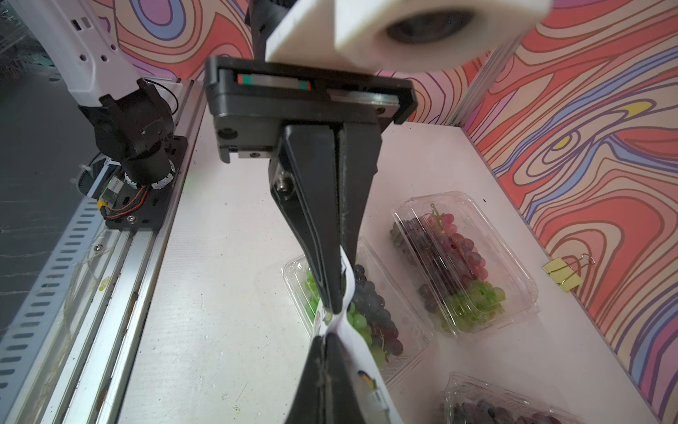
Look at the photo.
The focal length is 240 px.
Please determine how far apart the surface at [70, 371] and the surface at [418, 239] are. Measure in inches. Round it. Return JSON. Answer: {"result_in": 18}
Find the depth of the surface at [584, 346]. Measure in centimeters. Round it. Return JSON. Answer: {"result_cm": 42}
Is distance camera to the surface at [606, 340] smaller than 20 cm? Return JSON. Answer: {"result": false}
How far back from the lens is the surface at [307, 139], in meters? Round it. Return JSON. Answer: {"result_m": 0.11}
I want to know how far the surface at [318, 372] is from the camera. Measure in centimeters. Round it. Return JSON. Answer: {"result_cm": 7}
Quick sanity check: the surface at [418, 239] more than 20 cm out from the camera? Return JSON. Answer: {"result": true}
